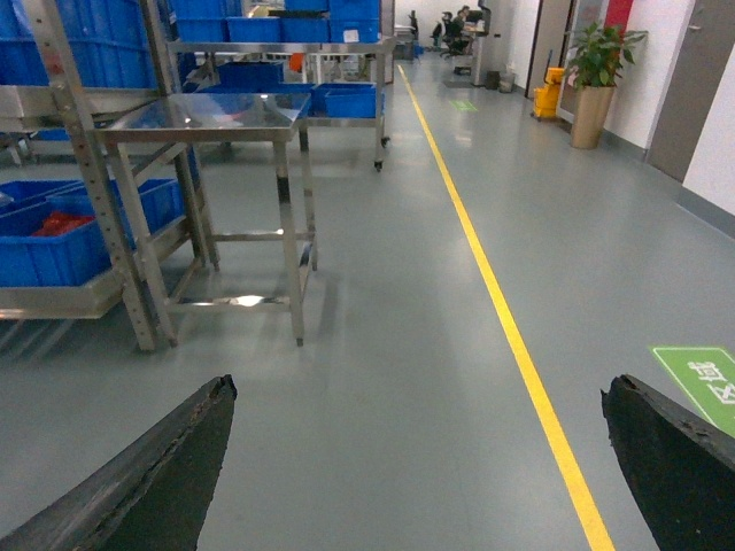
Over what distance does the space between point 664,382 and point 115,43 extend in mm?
2174

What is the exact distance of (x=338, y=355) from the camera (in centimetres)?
164.5

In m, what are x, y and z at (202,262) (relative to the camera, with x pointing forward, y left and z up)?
(2.146, 0.807, 0.112)

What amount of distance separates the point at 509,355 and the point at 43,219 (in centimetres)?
175.4

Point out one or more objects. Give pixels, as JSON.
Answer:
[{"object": "small steel table", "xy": [218, 115]}]

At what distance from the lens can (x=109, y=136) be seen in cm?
126.2

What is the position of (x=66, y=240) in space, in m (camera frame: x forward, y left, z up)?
(1.311, 0.887, 0.132)

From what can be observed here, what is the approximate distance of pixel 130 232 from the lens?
1540mm

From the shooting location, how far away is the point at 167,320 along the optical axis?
5.308ft

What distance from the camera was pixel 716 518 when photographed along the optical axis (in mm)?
73

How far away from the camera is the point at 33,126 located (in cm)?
112.6

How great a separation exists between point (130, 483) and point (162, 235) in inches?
77.17

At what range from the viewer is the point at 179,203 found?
7.057 feet

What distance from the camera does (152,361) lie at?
1.62m

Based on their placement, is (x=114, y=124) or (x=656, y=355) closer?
(x=114, y=124)

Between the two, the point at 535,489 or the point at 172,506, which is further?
the point at 535,489

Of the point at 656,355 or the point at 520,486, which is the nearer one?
the point at 520,486

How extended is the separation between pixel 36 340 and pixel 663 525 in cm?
210.5
